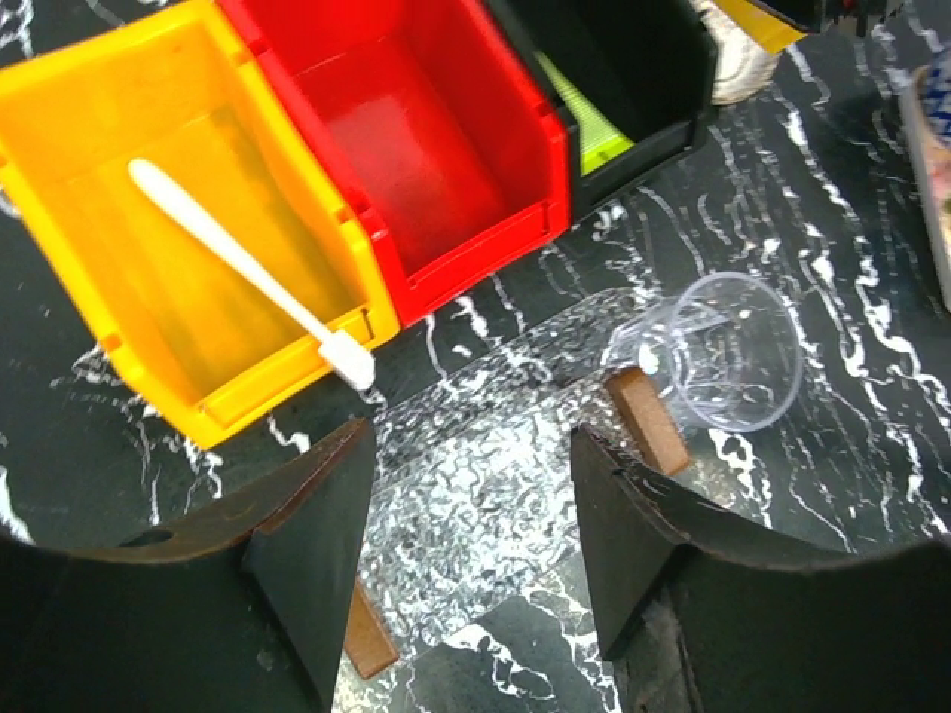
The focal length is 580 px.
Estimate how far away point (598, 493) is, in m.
0.119
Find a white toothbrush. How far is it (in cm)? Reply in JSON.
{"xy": [342, 349], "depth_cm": 28.6}
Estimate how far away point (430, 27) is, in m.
0.338
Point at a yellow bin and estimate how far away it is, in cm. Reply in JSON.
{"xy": [167, 89], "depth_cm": 29.9}
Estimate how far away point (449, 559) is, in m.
0.275
